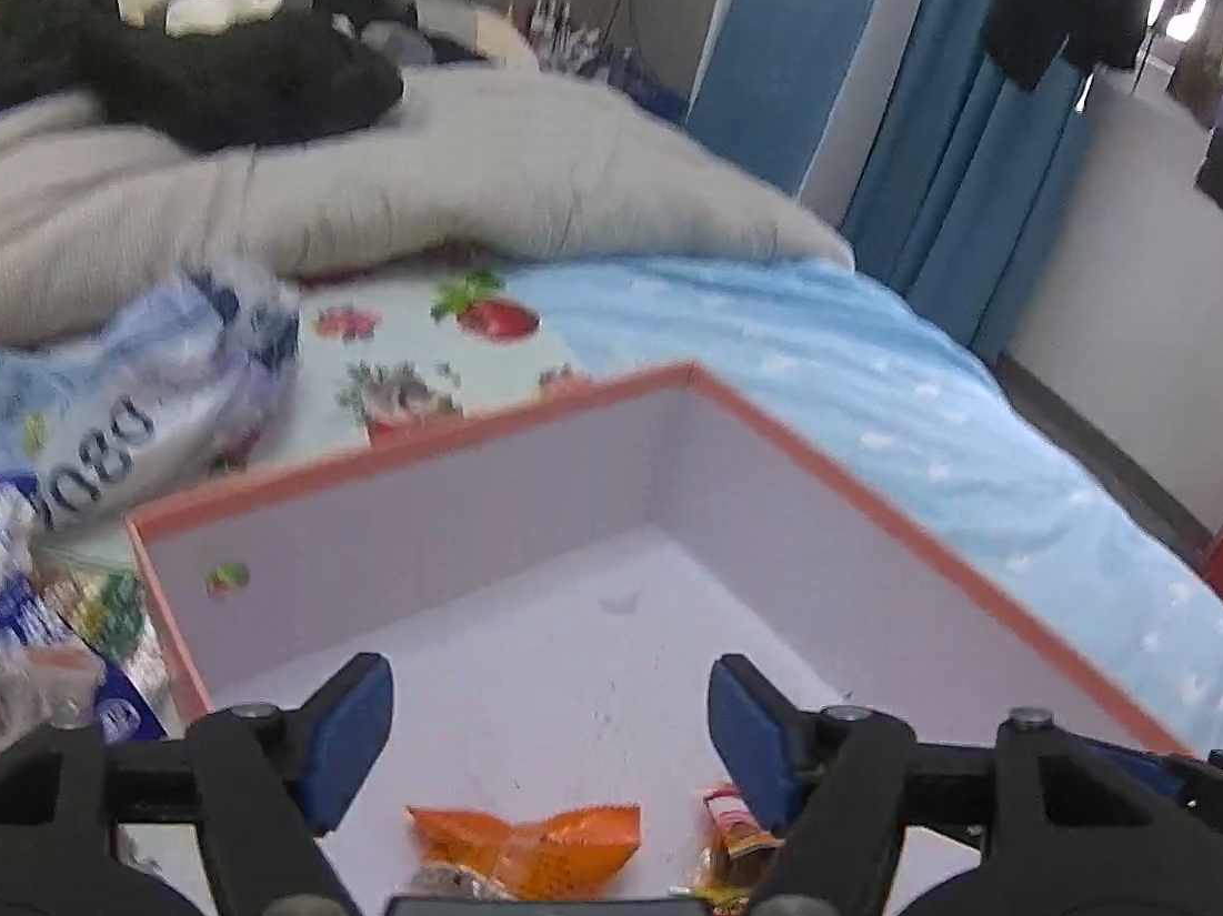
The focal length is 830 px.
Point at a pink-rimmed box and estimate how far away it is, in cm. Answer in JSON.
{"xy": [550, 565], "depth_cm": 47.3}
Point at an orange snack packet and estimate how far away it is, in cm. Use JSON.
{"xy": [562, 856], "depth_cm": 29.3}
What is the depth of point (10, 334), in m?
0.501
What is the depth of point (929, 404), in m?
0.723
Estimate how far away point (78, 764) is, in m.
0.078
